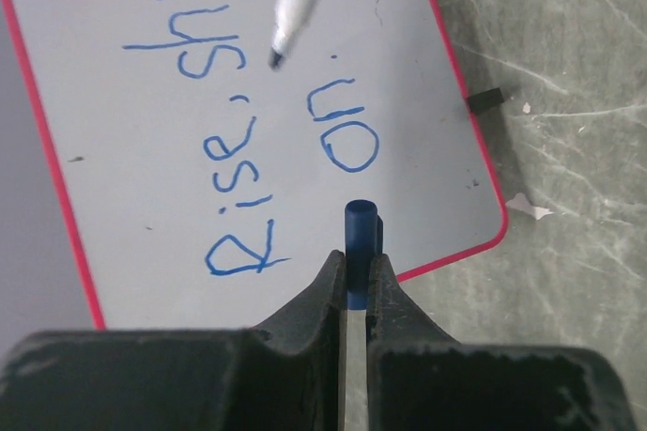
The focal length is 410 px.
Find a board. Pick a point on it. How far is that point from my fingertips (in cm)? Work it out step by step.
Where the fingertips would meet: pixel (364, 255), depth ≈ 14.9 cm
Board: pixel (214, 153), depth ≈ 27.6 cm
Forward = object depth - fingertip depth = 27.6 - 14.9 = 12.7 cm
Right of the fingertips ≈ -10.8 cm
Down from the fingertips ≈ -5.5 cm
Total distance = √(forward² + right² + down²) = √(12.7² + (-10.8)² + (-5.5)²) = 17.6 cm
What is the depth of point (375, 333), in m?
0.077
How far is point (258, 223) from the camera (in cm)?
27.8
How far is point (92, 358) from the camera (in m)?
0.033
